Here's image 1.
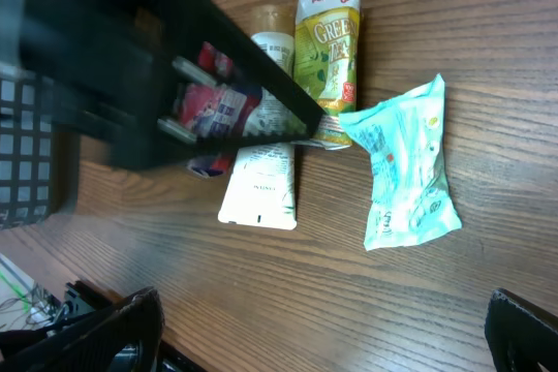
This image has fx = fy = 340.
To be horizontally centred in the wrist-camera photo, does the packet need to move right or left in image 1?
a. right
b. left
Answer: b.
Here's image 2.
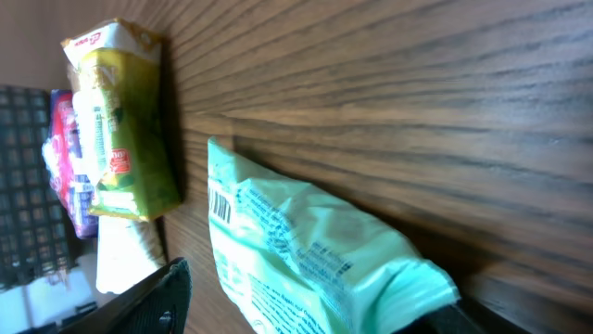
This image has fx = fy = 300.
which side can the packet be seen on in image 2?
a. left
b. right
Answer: a.
